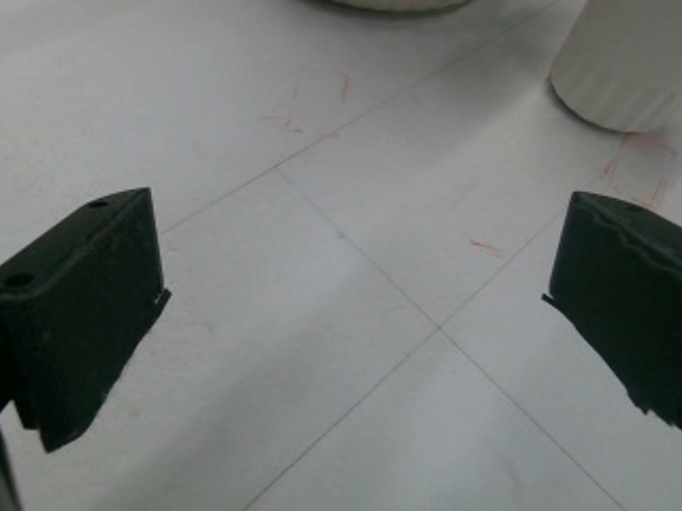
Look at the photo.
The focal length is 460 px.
Q: Figure out the depth difference between the spot at pixel 576,94 and the closer spot at pixel 73,354
Use cm. Don't use digits.
A: Fifteen centimetres.
Q: How far from the camera would you say the spot at pixel 604,311 is? Use cm. Don't use digits.
A: Eight centimetres.
Q: The spot at pixel 576,94 and the spot at pixel 604,311: distance? Use cm. Don't use digits.
A: Seventeen centimetres.
Q: Does the spot at pixel 508,294 lie beyond 10 centimetres of the camera?
A: Yep.
Q: Camera-to-spot at pixel 642,235 range? Use cm. Don't use digits.
A: Eight centimetres.
